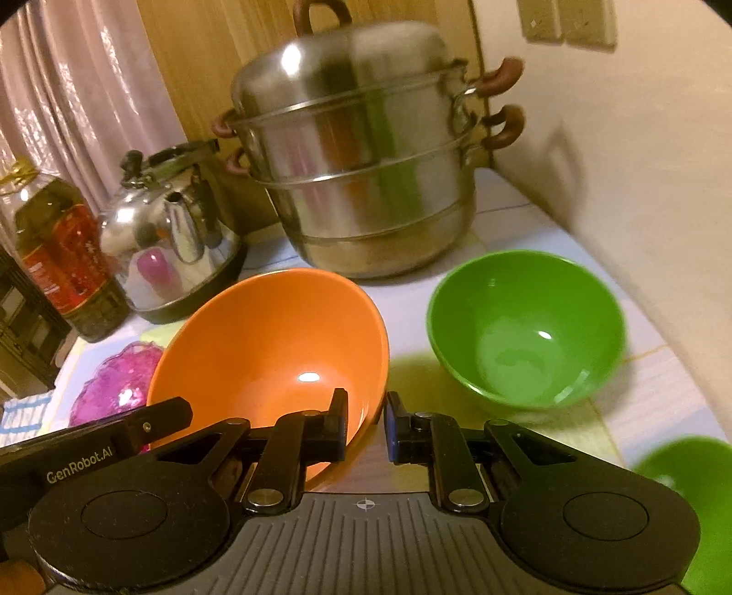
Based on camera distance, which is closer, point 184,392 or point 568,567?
point 568,567

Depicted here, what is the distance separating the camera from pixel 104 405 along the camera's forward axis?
13.16 inches

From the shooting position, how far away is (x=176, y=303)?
0.439 metres

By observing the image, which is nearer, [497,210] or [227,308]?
[227,308]

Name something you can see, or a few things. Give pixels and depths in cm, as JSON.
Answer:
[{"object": "green bowl", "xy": [526, 325], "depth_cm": 28.1}]

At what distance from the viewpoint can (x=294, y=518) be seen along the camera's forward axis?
2.00 inches

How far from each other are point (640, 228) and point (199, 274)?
54.6cm

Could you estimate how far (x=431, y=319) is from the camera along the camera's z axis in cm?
23.9

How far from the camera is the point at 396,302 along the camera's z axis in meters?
0.374

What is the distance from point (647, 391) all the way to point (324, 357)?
0.278m

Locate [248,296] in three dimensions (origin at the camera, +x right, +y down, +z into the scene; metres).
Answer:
(-0.067, -0.010, 0.192)

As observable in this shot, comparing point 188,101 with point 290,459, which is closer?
point 290,459

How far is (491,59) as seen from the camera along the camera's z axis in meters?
0.410

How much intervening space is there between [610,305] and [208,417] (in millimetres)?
284

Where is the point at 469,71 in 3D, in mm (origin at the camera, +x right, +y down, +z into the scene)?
(179, -413, 452)

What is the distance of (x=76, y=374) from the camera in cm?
42.8

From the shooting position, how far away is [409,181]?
0.312m

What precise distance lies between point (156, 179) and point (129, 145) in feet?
3.991
